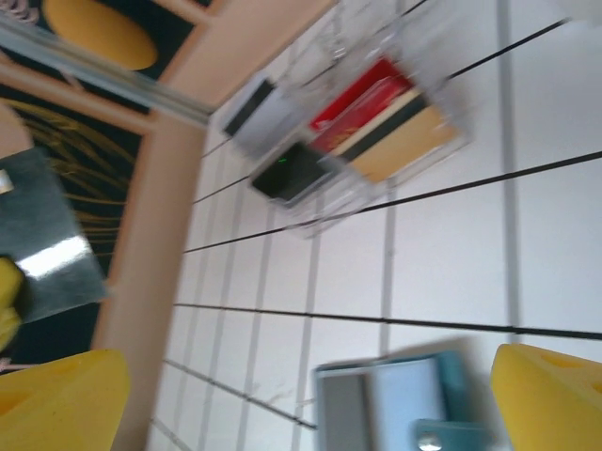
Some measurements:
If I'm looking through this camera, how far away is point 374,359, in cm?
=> Estimated at 29.9cm.
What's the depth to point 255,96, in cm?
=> 34.7cm, roughly.
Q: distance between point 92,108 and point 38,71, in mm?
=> It comes to 103mm.
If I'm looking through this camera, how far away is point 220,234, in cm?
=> It's about 60.3cm away.
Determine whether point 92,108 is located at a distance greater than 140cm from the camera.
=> No.
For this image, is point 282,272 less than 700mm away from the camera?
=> Yes.
